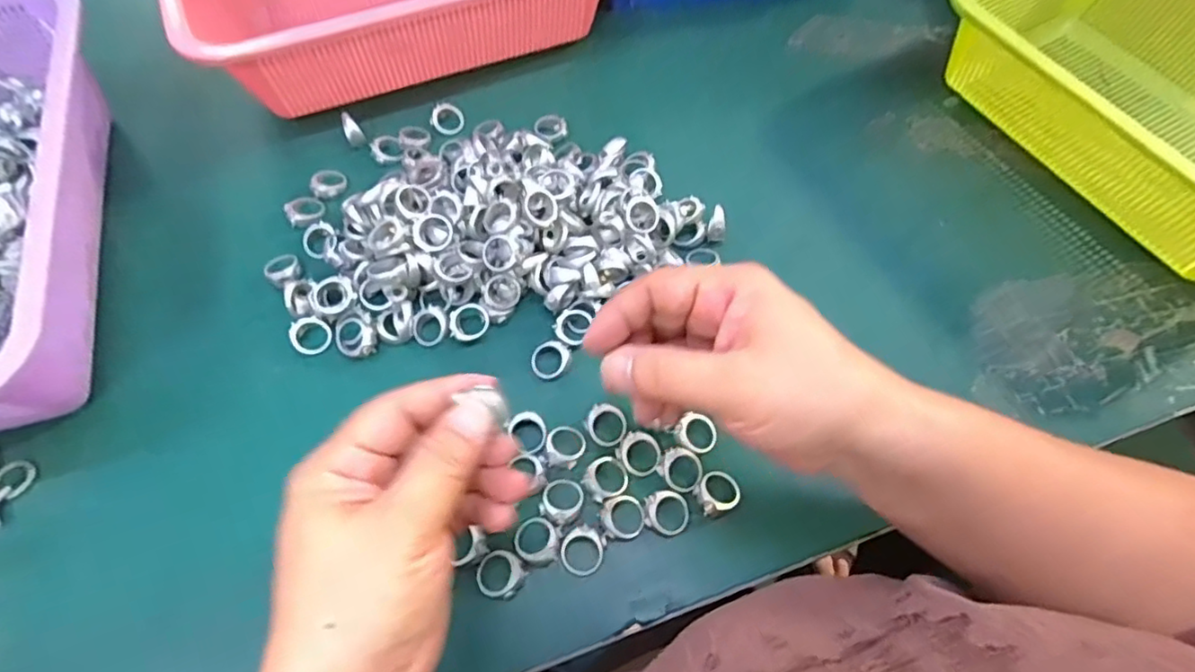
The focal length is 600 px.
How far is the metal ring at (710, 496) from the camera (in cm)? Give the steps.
Endpoints: (694, 493), (741, 493)
True size ≈ 2.4 cm
Apparent size = 741 − 694 = 47 px
Depth = focal length × true size ÷ apparent size = 600 × 2.4 ÷ 47 = 30.6 cm
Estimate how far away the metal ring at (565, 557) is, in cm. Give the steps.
Endpoints: (581, 526), (581, 577)
True size ≈ 2.5 cm
Apparent size = 577 − 526 = 51 px
Depth = focal length × true size ÷ apparent size = 600 × 2.5 ÷ 51 = 29.4 cm
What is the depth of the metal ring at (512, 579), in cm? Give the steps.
Endpoints: (475, 574), (527, 574)
True size ≈ 2.5 cm
Apparent size = 527 − 475 = 52 px
Depth = focal length × true size ÷ apparent size = 600 × 2.5 ÷ 52 = 28.8 cm
